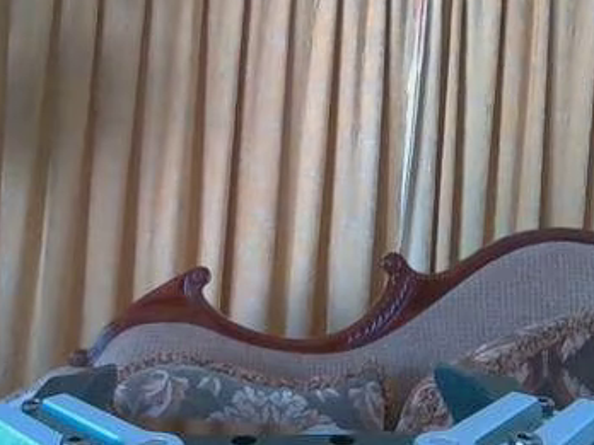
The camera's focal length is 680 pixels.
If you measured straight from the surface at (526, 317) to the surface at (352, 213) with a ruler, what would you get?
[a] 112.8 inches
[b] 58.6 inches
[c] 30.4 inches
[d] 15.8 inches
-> c
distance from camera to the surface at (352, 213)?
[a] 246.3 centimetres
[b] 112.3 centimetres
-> a
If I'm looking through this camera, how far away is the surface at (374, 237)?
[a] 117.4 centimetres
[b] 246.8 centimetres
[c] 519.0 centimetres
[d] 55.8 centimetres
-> b
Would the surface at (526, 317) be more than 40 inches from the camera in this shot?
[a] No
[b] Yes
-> b
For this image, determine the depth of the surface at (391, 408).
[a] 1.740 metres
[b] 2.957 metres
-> a
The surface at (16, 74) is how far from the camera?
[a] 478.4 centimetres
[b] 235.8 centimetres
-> b
